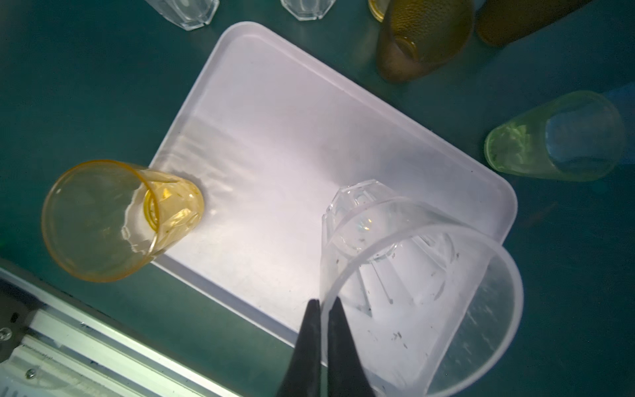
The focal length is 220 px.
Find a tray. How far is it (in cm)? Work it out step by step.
Pixel: (278, 133)
Endpoints: (249, 320), (384, 102)
Size in pixels = √((384 - 249)² + (320 - 102)²) = 256 px
Actual size ≈ 27.9 cm
Distance from the camera = focal length × actual size / size in pixels = 220 × 27.9 / 256 = 24.0 cm
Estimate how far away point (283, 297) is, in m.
0.260
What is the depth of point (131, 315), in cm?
25.4
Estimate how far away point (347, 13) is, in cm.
26.1
